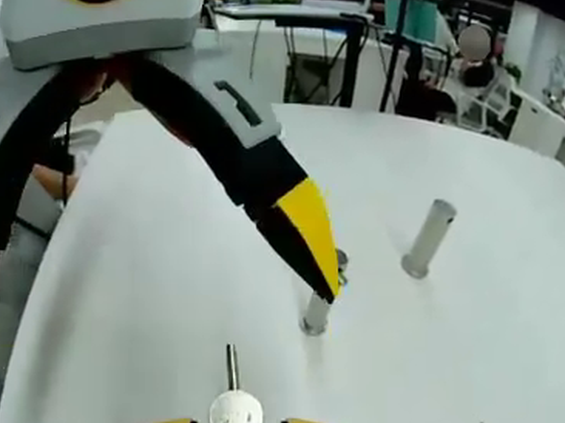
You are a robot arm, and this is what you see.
At what distance from the camera does the spot at pixel (304, 304) appear? Answer: About 21.4 cm.
Could you estimate how far the spot at pixel (368, 338) is from the camera? Answer: About 19.9 cm from the camera.
Tell me the distance from the camera to the spot at pixel (130, 338). Answer: Somewhere near 17.4 cm.
Is the spot at pixel (417, 247) farther from the camera than the spot at pixel (107, 144), or is it the other way around? Answer: I'd go with the spot at pixel (107, 144).
